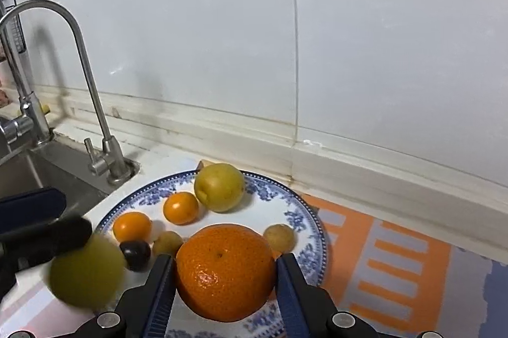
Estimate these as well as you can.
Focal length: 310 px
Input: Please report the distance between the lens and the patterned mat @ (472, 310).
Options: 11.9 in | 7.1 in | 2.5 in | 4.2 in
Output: 7.1 in
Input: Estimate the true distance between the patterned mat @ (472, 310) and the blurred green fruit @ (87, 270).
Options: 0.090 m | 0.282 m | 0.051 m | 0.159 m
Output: 0.282 m
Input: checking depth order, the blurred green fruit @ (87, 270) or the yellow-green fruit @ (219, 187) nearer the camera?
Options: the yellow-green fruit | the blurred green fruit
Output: the blurred green fruit
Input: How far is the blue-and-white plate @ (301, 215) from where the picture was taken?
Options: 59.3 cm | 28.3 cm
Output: 28.3 cm
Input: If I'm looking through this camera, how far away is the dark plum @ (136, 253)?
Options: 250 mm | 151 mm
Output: 250 mm
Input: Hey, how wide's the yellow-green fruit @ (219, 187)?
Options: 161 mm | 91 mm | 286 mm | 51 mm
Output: 51 mm
